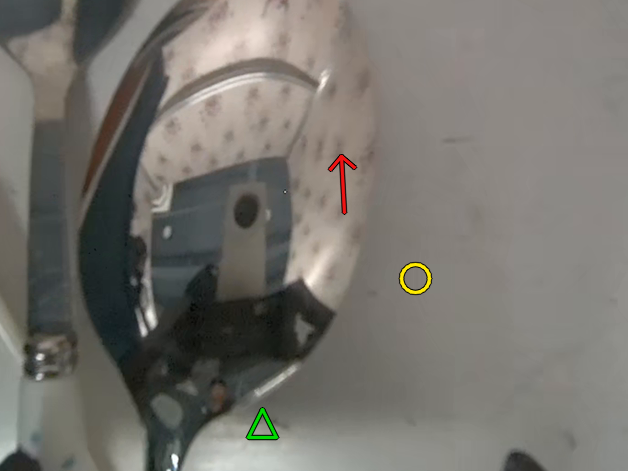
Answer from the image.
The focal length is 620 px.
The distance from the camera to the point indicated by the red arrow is 9.4 centimetres.
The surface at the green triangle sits 11.7 centimetres from the camera.
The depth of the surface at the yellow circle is 10.9 centimetres.
